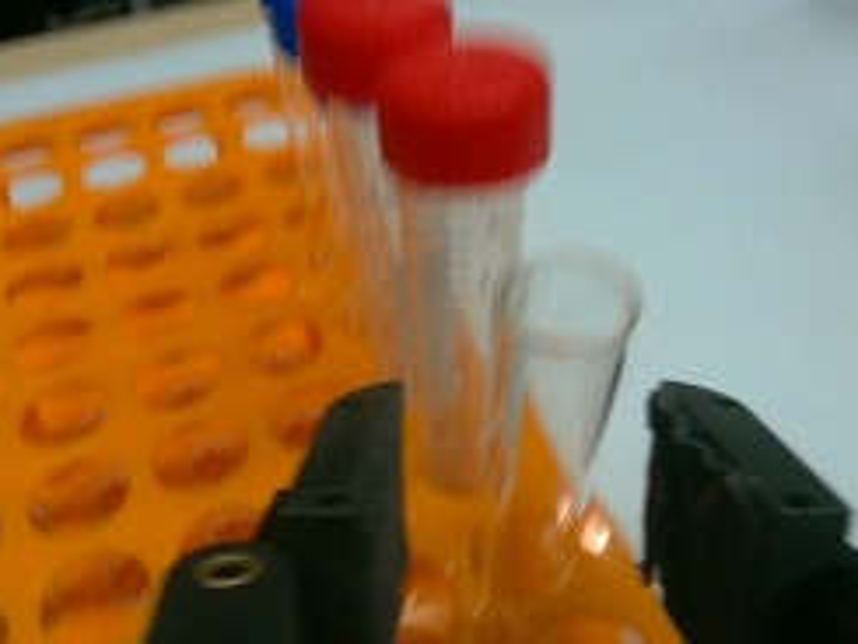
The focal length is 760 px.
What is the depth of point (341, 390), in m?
0.16
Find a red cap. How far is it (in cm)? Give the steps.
Pixel: (467, 92)
Edge pixels: (379, 113), (548, 113)
Span in pixels = 548 - 379 = 169 px
Actual span ≈ 1.9 cm
Depth = focal length * actual span / span in pixels = 760 * 1.9 / 169 = 8.5 cm
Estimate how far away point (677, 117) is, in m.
0.32
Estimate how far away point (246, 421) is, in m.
0.15
